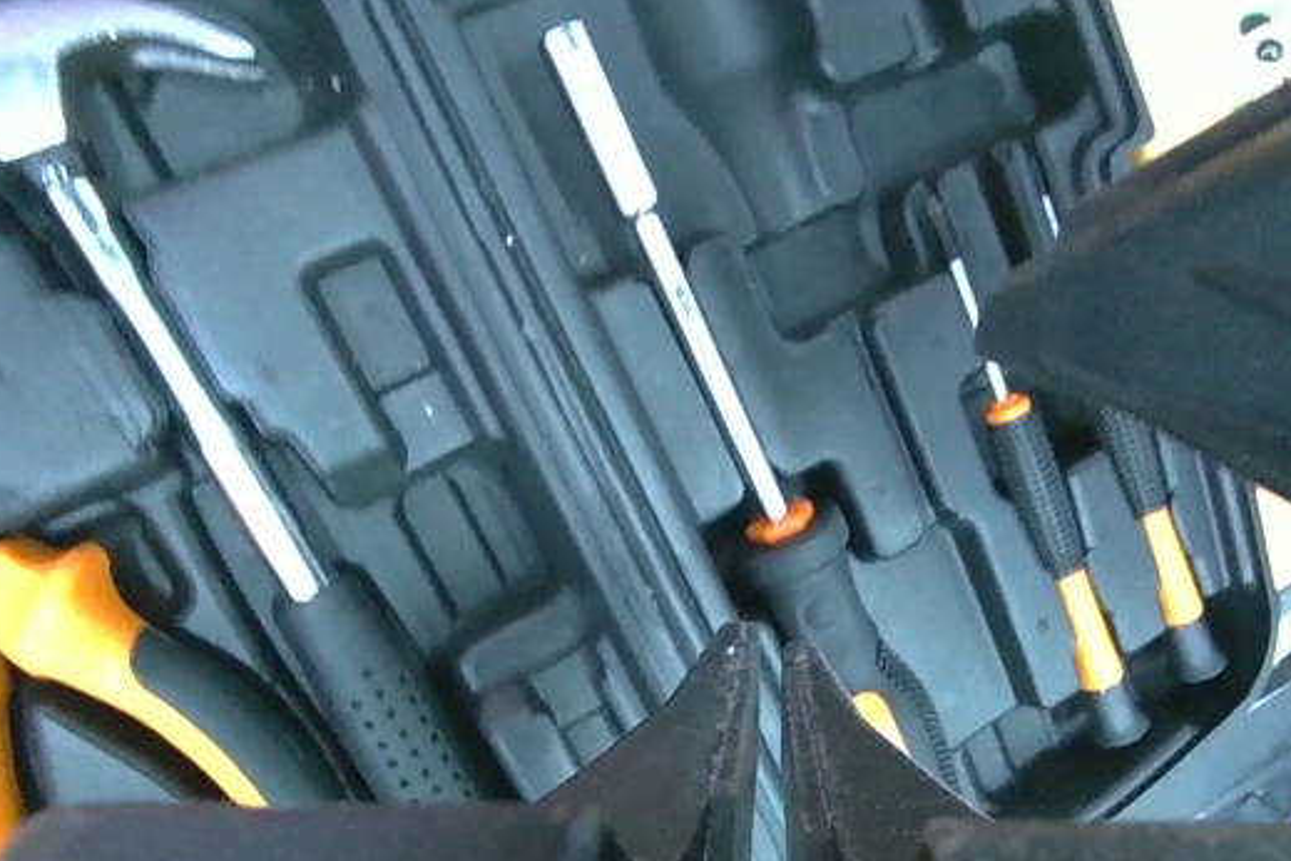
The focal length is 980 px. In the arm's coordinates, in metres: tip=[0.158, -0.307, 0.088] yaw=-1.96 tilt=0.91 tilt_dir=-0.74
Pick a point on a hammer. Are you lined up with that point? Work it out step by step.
Hammer: at (23, 31)
Going straight down, the gripper lands at: (671, 621)
Gap right in the image ~ -0.106 m
Gap up in the image ~ 0.094 m
Image right, in the arm's axes = (cos(yaw), sin(yaw)) = (cos(-1.96), sin(-1.96)) = (-0.379, -0.925)
Image up, in the arm's axes = (-sin(yaw), cos(yaw)) = (0.925, -0.379)
Move = gap right * image right + gap up * image up = -0.106 * (-0.379, -0.925) + 0.094 * (0.925, -0.379) = (0.127, 0.062) m
Target = tip + move = (0.158, -0.307) + (0.127, 0.062) = (0.285, -0.245) m
Length of the move = sqrt(0.127**2 + 0.062**2) = 0.141 m
Lined up (within 0.02 m)? 0.141 >= 0.02, so no
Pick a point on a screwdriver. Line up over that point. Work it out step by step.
Screwdriver: at (797, 566)
Going straight down, the gripper lands at: (671, 621)
Gap right in the image ~ 0.026 m
Gap up in the image ~ 0.011 m
Image right, in the arm's axes = (cos(yaw), sin(yaw)) = (cos(-1.96), sin(-1.96)) = (-0.379, -0.925)
Image up, in the arm's axes = (-sin(yaw), cos(yaw)) = (0.925, -0.379)
Move = gap right * image right + gap up * image up = 0.026 * (-0.379, -0.925) + 0.011 * (0.925, -0.379) = (0.000, -0.028) m
Target = tip + move = (0.158, -0.307) + (0.000, -0.028) = (0.158, -0.335) m
Length of the move = sqrt(0.000**2 + (-0.028)**2) = 0.028 m
Lined up before the move (within 0.02 m)? 0.028 >= 0.02, so no
